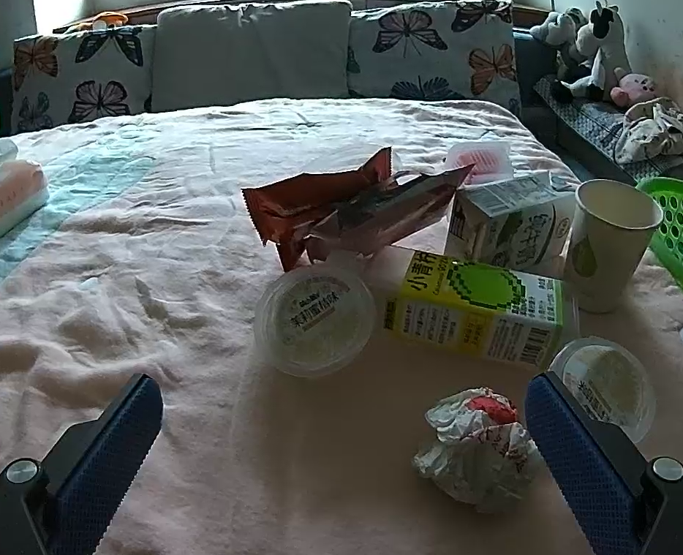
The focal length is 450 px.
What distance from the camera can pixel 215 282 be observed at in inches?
12.84

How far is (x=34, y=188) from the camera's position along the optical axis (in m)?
0.408

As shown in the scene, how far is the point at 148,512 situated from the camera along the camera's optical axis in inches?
7.30

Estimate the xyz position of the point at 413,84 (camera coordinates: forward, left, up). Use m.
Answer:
(1.205, -0.210, 0.555)

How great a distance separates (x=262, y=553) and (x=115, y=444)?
0.424 feet

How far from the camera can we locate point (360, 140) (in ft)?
1.774

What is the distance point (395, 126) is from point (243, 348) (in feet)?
1.378

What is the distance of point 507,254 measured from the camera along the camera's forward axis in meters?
0.320

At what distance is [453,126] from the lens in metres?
0.591

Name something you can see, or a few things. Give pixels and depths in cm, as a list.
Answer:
- red snack bag (349, 207): 28.3 cm
- paper cup (608, 240): 25.7 cm
- crumpled wrapper (477, 448): 17.7 cm
- pink-covered table (122, 309): 30.2 cm
- white-green carton (513, 218): 29.7 cm
- yellow-green carton (477, 313): 24.5 cm

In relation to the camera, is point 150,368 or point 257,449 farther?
point 150,368

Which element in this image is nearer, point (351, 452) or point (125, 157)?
point (351, 452)

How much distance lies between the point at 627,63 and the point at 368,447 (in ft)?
4.830

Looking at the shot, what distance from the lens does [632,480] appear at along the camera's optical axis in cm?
6.4

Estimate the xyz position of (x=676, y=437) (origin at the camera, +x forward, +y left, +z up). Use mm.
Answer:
(210, -207, -103)

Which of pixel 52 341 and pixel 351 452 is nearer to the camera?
pixel 351 452

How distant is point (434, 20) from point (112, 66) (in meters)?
0.960

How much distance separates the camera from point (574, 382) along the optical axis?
208 millimetres
